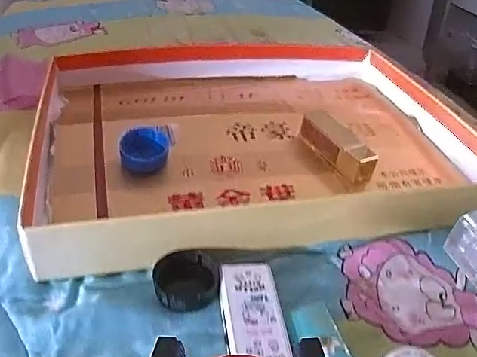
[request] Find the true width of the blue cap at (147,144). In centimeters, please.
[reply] 3.0 centimeters
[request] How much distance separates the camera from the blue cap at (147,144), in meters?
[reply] 0.281 meters
